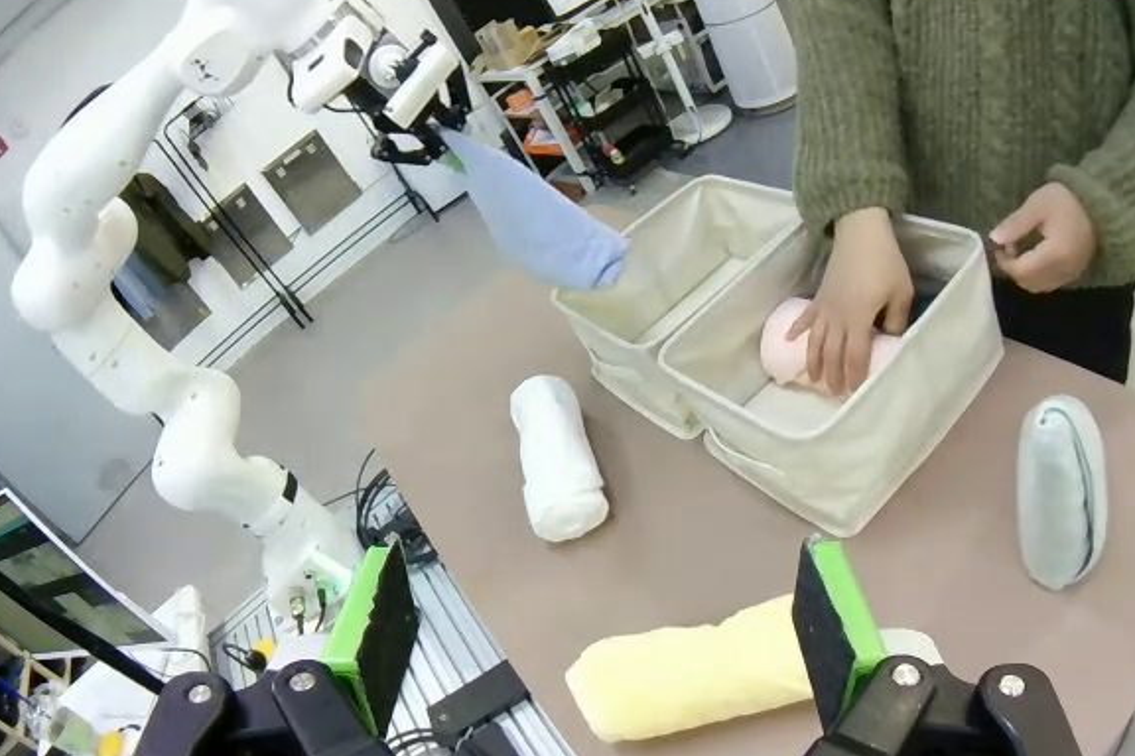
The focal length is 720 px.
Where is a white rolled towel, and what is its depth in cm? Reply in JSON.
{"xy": [556, 455], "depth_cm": 76.3}
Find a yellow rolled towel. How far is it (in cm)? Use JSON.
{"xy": [696, 664], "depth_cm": 50.9}
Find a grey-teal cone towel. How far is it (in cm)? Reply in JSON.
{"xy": [1061, 489], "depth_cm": 40.2}
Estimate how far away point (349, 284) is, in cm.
417.2
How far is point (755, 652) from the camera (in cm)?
49.5
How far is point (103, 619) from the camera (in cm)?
86.1
